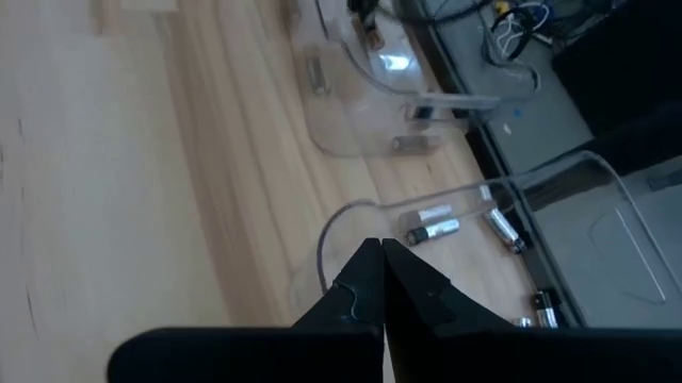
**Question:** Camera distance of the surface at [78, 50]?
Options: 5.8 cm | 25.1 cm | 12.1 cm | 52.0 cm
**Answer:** 25.1 cm

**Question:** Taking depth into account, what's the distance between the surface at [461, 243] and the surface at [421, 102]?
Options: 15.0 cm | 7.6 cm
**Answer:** 15.0 cm

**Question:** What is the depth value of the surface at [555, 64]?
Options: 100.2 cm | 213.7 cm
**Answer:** 213.7 cm

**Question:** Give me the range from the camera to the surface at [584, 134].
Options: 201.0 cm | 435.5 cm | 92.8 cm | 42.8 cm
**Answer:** 201.0 cm

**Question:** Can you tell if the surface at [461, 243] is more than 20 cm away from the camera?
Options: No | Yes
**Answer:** Yes

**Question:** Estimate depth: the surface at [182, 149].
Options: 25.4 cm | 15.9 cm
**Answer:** 25.4 cm

